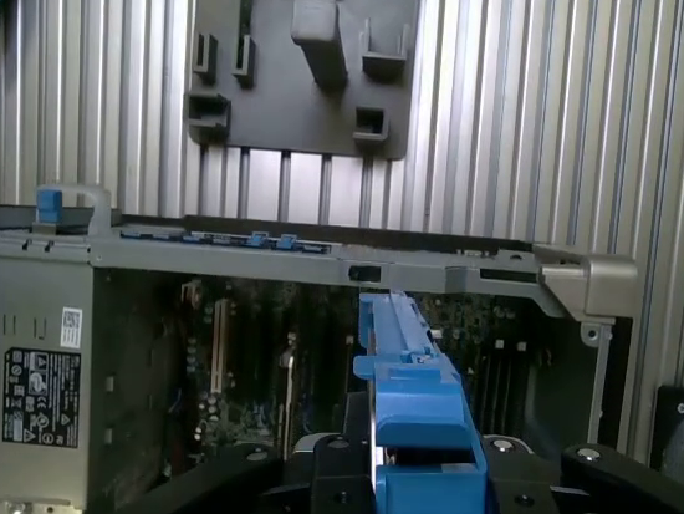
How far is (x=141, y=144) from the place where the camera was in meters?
0.472

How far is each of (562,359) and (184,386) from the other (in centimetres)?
33.8

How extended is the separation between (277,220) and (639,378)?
1.278 feet

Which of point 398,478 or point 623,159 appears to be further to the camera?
point 623,159

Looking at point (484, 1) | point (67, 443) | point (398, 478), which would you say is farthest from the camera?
point (484, 1)

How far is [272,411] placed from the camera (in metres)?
0.471

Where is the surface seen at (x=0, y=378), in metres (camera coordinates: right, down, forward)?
(-0.223, 0.080, 0.326)

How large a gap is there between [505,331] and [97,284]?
34.2cm

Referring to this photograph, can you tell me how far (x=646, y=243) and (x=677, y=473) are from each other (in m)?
0.226

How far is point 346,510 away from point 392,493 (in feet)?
0.042

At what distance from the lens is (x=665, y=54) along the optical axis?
0.449 meters

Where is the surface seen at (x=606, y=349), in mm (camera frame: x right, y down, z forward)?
(170, 59, 309)

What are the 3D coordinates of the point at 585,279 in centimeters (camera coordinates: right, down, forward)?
(15.2, 1.4, 30.2)

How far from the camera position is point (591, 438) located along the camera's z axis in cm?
31.8

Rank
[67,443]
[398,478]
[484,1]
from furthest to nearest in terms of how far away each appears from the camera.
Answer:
[484,1], [67,443], [398,478]

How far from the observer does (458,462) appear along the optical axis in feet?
0.338

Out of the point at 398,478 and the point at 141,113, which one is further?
the point at 141,113

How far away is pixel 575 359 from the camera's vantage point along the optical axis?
361mm

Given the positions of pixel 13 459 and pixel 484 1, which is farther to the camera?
pixel 484 1

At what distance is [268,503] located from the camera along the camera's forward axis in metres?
0.104

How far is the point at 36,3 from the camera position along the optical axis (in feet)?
1.546

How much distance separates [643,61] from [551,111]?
98 millimetres

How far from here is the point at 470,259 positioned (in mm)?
338
